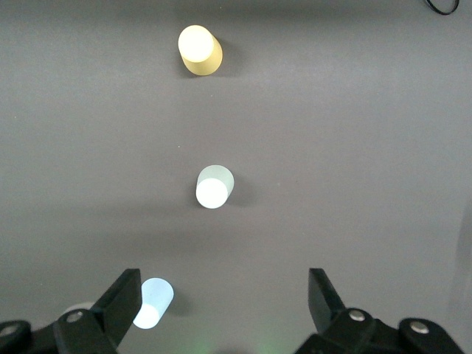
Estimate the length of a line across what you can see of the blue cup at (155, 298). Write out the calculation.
Actual span ~ 10.4 cm
Endpoints: (149, 328), (160, 278)
Span in pixels = sqrt((160 - 149)**2 + (328 - 278)**2) = 51 px
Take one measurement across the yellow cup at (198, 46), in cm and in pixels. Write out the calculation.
Actual span ~ 9.3 cm
Endpoints: (192, 25), (208, 74)
Span in pixels = sqrt((208 - 192)**2 + (74 - 25)**2) = 52 px
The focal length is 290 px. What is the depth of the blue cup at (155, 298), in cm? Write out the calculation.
Depth = focal length * actual span / span in pixels = 290 * 10.4 / 51 = 59.1 cm
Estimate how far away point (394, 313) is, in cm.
64.9
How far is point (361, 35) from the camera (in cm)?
52.6
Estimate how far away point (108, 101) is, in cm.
55.6
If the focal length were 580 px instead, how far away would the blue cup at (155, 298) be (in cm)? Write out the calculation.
Depth = focal length * actual span / span in pixels = 580 * 10.4 / 51 = 118.3 cm
